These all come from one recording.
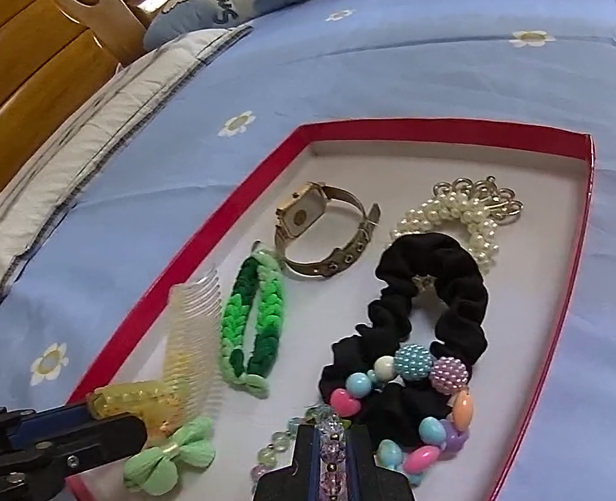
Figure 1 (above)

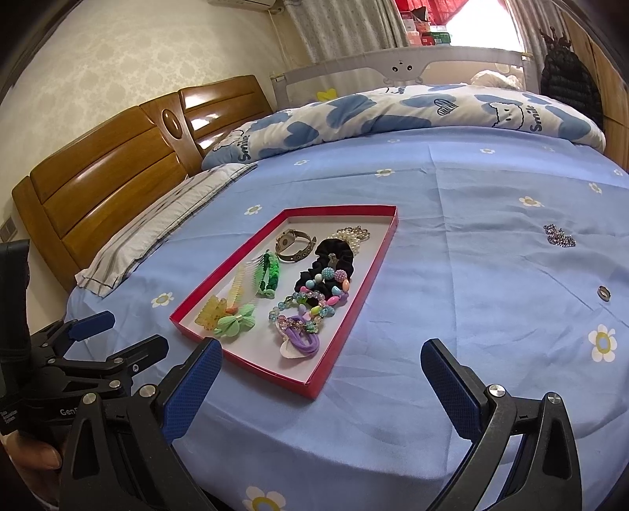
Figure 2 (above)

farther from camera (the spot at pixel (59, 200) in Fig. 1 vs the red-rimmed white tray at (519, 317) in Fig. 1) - the spot at pixel (59, 200) in Fig. 1
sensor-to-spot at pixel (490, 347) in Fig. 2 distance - 163 millimetres
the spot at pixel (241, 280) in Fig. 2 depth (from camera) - 317 millimetres
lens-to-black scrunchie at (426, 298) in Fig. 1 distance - 176 millimetres
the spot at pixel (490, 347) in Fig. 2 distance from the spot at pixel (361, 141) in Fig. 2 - 833 millimetres
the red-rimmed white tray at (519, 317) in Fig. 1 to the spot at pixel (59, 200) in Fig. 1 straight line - 611 millimetres
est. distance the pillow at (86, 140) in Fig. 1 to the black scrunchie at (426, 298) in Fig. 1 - 623 millimetres
